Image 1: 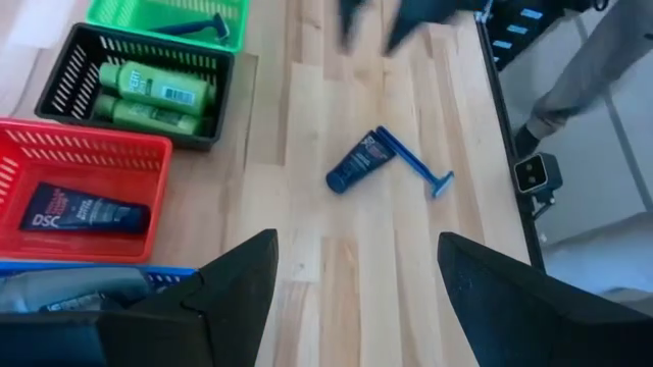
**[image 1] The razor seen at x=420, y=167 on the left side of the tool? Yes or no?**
No.

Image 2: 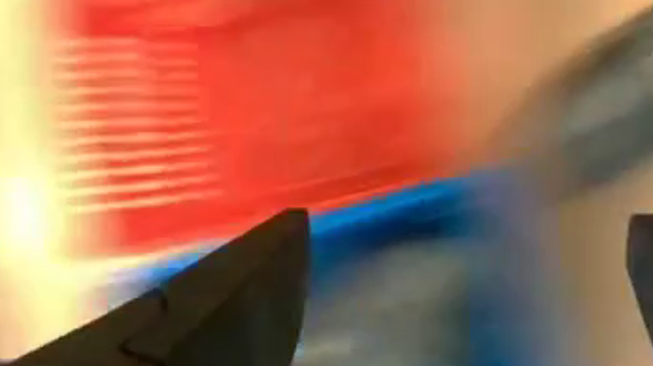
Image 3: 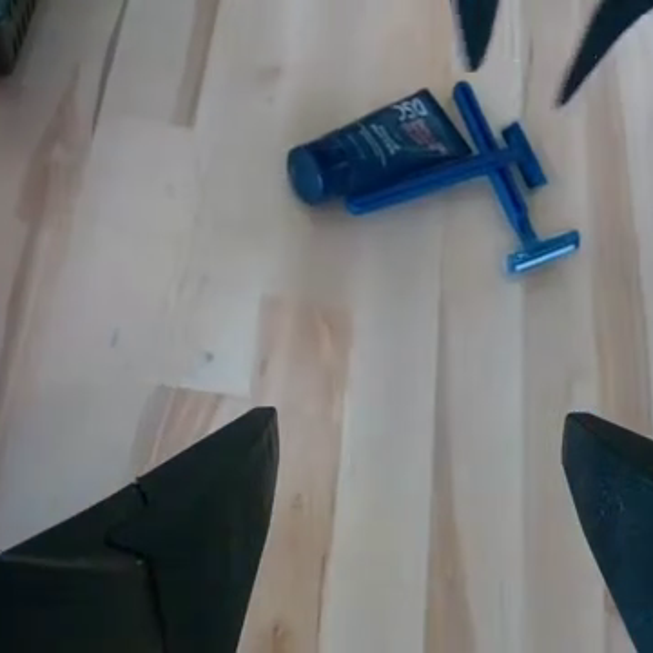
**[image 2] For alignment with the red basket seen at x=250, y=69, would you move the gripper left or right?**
Left.

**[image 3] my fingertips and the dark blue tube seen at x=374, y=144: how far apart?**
21.0 cm.

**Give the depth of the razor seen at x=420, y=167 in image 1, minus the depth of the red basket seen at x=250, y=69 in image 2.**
14.9 cm.

